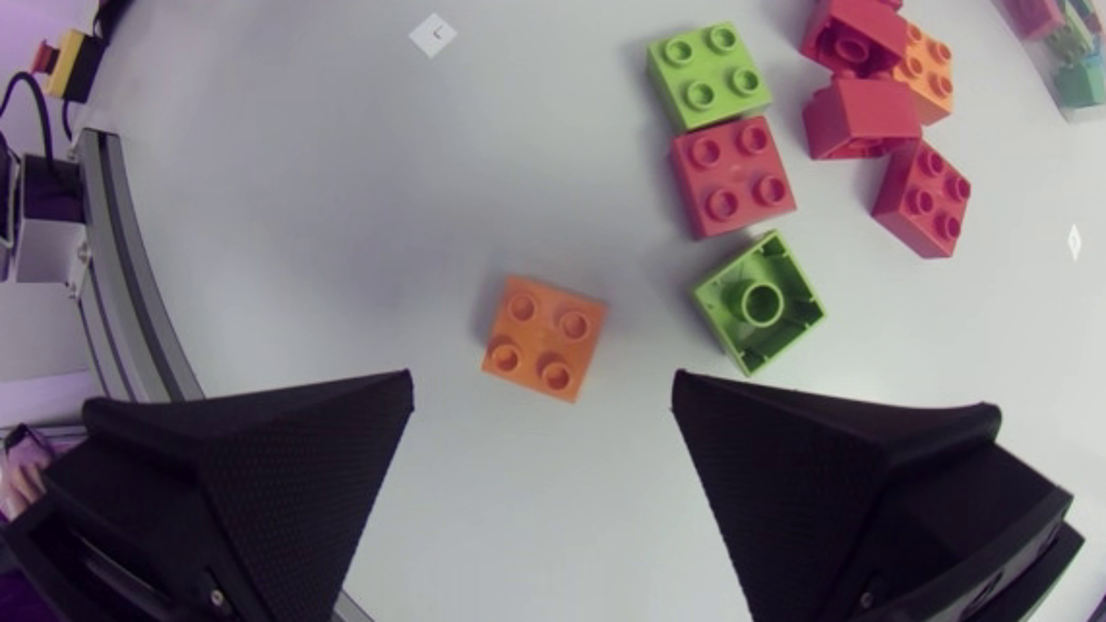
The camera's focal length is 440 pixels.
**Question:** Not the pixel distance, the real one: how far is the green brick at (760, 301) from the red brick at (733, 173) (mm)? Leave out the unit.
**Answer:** 39

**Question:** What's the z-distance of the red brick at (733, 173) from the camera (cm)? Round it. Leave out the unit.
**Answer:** 12

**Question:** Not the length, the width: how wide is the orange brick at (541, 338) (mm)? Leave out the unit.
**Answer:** 31

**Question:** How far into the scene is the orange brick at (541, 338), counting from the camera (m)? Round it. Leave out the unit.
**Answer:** 0.13

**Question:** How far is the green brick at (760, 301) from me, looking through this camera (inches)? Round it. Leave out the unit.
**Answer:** 5

